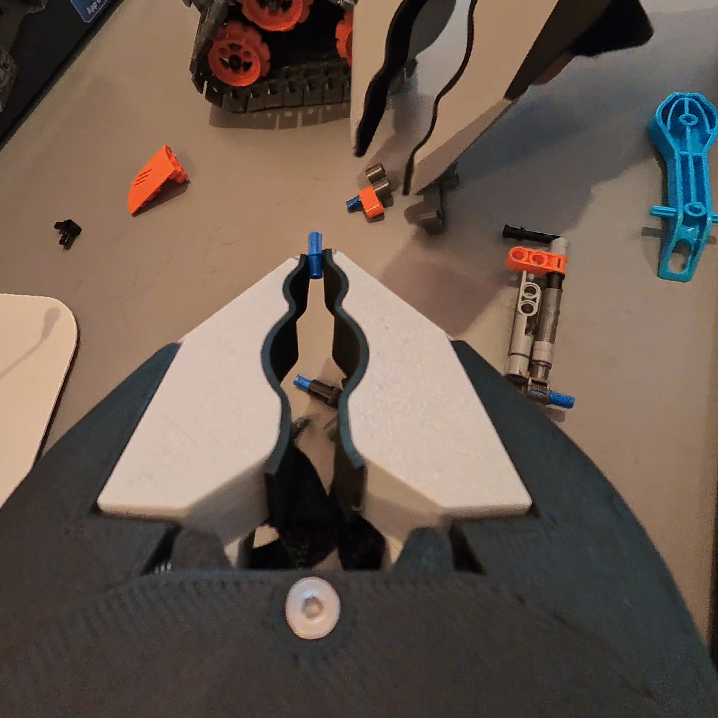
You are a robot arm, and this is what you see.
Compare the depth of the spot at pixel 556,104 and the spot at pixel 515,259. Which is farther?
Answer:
Farther: the spot at pixel 556,104
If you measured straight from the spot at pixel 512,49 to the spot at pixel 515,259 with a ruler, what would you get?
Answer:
The distance is about 8.0 cm.
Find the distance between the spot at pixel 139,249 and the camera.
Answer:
Close to 23.1 cm.
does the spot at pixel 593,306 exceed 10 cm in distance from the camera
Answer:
Yes.
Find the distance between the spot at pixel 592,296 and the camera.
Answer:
Its depth is about 20.0 cm.
